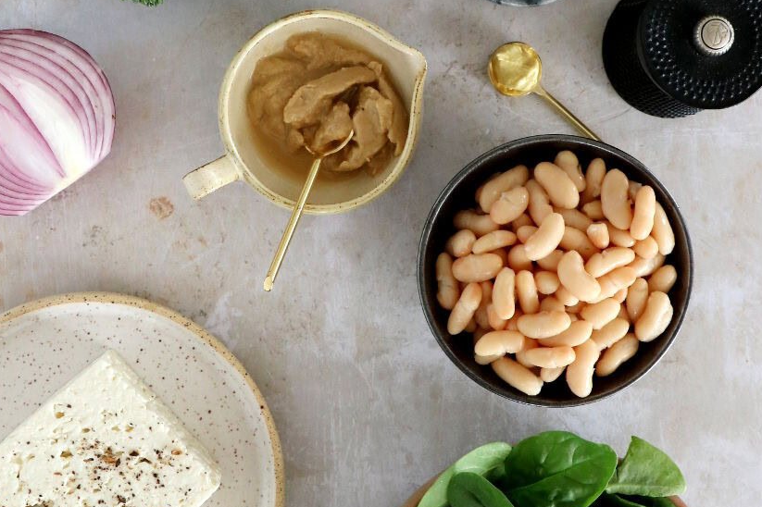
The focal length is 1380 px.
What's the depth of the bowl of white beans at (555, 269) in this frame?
24.3 in
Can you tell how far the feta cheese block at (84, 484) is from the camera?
26.0 in
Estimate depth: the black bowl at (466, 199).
25.5 in
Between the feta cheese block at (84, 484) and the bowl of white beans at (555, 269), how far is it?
9.7 in
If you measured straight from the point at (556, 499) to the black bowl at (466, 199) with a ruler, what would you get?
5.6 in
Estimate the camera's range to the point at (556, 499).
23.6 in
